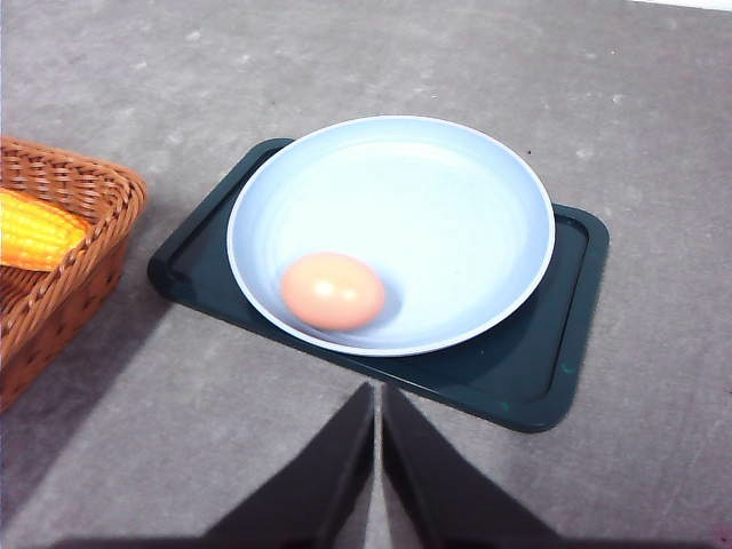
further back: pixel (231,48) or the pinkish-brown egg: pixel (231,48)
flat black tray (x, y): (538,366)
Euclidean pixel (265,42)–pixel (490,462) (cm): 46.2
closest to lens, pixel (503,293) or the blue plate at (458,219): pixel (503,293)
wicker basket (x, y): (69,189)
estimated depth of pixel (220,133) (cm): 43.5
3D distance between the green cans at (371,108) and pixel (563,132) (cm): not in this picture
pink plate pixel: no pink plate in view
